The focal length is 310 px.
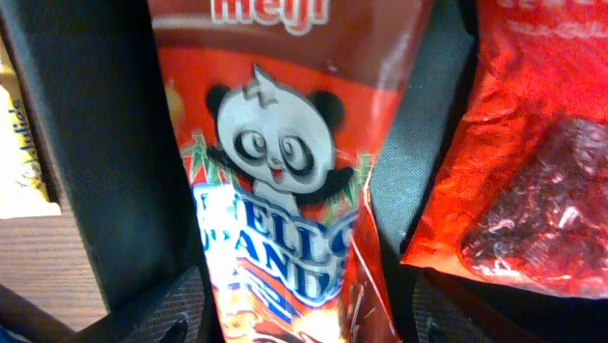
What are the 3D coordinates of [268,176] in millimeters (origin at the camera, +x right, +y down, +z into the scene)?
(-9, 1, 76)

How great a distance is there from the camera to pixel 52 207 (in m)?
0.148

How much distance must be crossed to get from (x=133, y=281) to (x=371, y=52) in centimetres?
8.0

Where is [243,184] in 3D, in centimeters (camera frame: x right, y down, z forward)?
(-1.5, 0.3, 7.8)

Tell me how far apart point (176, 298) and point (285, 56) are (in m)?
0.068

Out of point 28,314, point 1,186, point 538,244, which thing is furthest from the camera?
point 28,314

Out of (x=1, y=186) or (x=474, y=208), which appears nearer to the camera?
(x=474, y=208)

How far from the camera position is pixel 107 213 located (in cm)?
7.4

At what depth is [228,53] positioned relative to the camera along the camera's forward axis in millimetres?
68

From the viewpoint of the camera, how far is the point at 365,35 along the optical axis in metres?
0.064

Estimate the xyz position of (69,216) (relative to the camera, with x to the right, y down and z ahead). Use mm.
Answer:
(-118, 23, 156)

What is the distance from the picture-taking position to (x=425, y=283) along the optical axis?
87mm

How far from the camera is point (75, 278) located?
0.559ft

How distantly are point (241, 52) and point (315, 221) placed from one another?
0.043 m

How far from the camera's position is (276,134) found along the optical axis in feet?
0.239

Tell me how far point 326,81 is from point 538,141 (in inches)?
2.56

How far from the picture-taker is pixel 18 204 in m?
0.139

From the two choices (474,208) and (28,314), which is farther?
(28,314)

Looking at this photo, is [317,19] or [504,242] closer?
[317,19]

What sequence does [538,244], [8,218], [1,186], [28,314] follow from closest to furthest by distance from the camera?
1. [538,244]
2. [1,186]
3. [8,218]
4. [28,314]

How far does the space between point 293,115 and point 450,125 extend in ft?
0.211

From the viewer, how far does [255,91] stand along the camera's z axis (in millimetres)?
70
